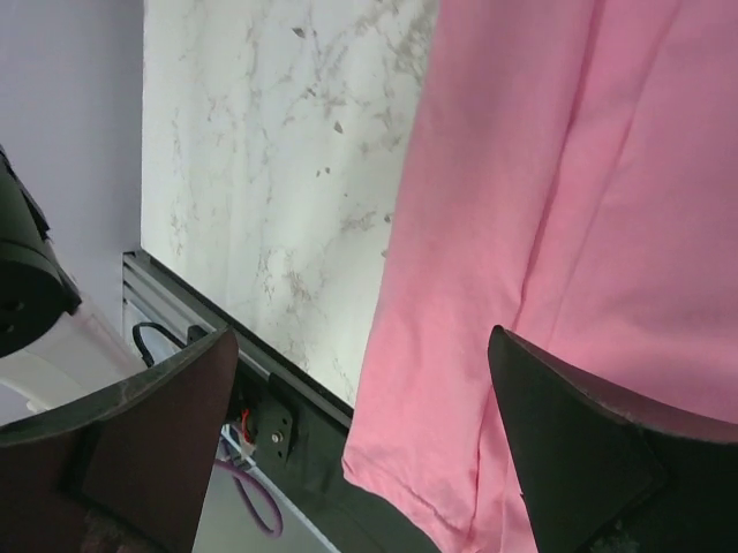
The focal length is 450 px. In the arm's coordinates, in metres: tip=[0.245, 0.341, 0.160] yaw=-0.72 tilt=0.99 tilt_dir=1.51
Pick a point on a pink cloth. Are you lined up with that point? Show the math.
Pink cloth: pixel (567, 204)
Where the gripper would land, going straight down: (540, 285)
Error right in the image ≈ 0.013 m
Error up in the image ≈ 0.046 m
Image right, in the arm's axes = (cos(yaw), sin(yaw)) = (cos(-0.72), sin(-0.72)) = (0.752, -0.659)
Image up, in the arm's axes = (-sin(yaw), cos(yaw)) = (0.659, 0.752)
Move = error right × image right + error up × image up = 0.013 × (0.752, -0.659) + 0.046 × (0.659, 0.752) = (0.040, 0.026) m
Target = tip + move = (0.245, 0.341) + (0.040, 0.026) = (0.285, 0.367) m
Distance to move = √(0.040² + 0.026²) = 0.048 m
Lined up (within 0.02 m)? 0.048 ≥ 0.02, so no
